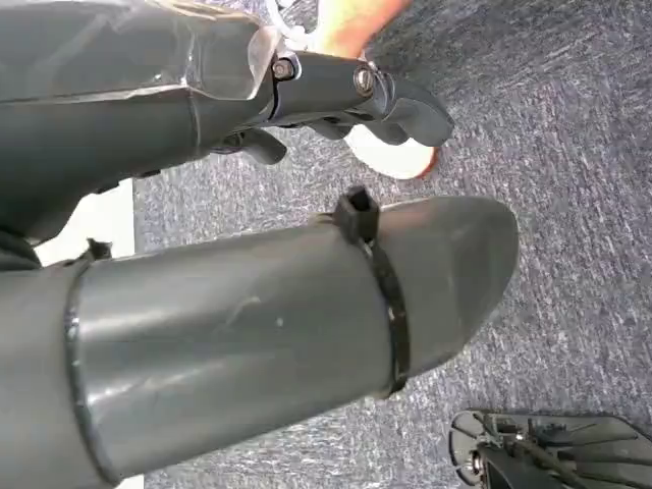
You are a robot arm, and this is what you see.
Depth of the point at column 488, row 22 from the viewer?
(A) 106.5 cm (B) 177.5 cm (C) 38.3 cm (D) 63.9 cm
D
Estimate depth: the point at column 512, row 306.
(A) 154.4 cm (B) 94.4 cm (C) 57.7 cm (D) 35.3 cm
C
which is nearer, the point at column 634, row 205 or the point at column 490, row 100
(A) the point at column 490, row 100 (B) the point at column 634, row 205
B
What's the distance to the point at column 501, row 102 from the camera position?
(A) 61.7 cm (B) 114.3 cm (C) 33.3 cm (D) 211.7 cm
A
How far is the point at column 443, row 432 from where the picture was taken?
(A) 30.3 cm (B) 14.9 cm (C) 7.4 cm (D) 61.3 cm
D
Work out how far the point at column 536, row 76 is from the camera's viewpoint.
(A) 32.9 cm (B) 18.3 cm (C) 59.0 cm
C
